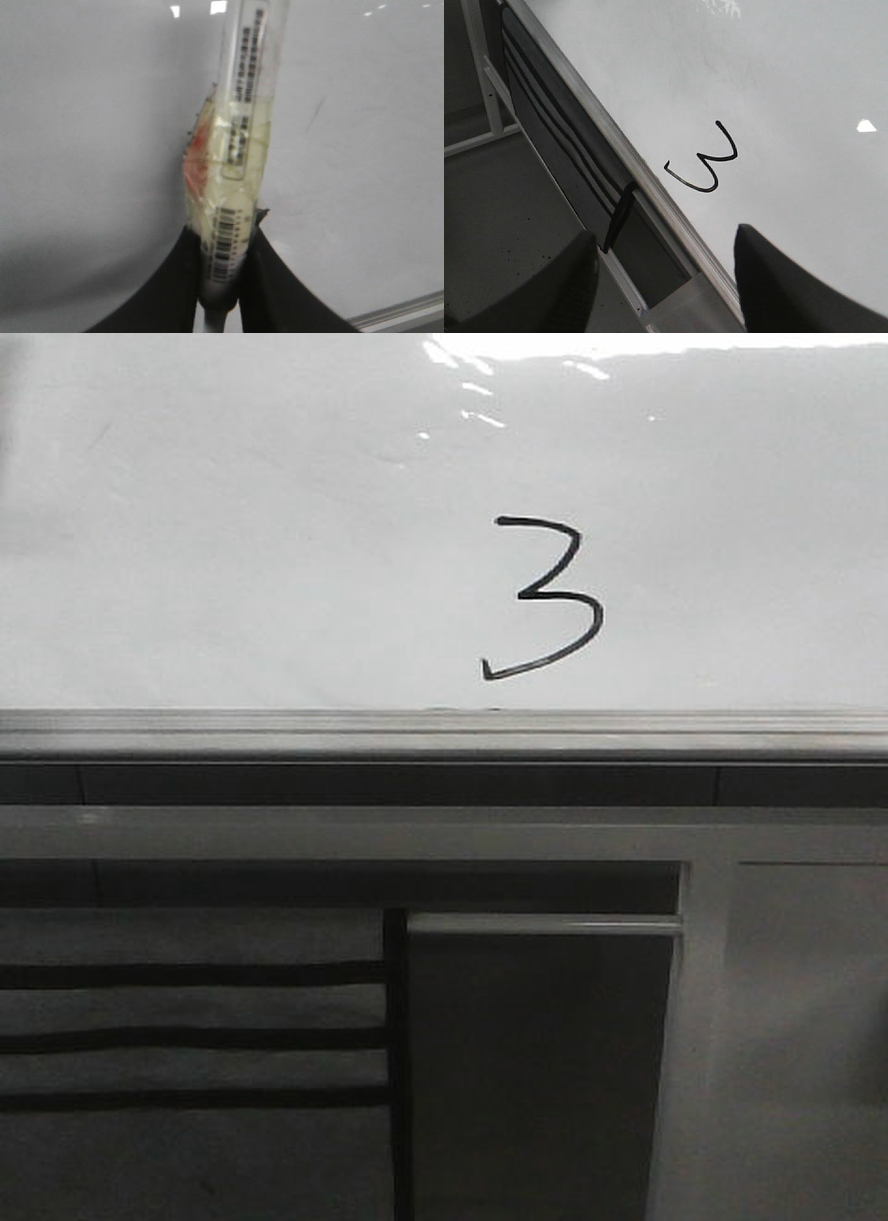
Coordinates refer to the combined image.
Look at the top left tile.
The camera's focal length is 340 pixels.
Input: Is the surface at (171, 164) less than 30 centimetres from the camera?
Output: yes
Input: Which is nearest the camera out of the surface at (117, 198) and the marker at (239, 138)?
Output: The marker at (239, 138) is closer to the camera.
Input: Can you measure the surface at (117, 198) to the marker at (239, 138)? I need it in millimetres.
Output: Somewhere around 72 millimetres.
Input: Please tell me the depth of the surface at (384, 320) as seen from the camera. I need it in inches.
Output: 8 inches from the camera.
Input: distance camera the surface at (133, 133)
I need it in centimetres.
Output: The camera is 13 centimetres from the surface at (133, 133).
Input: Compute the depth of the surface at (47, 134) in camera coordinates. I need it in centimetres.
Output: It's roughly 12 centimetres from the lens.
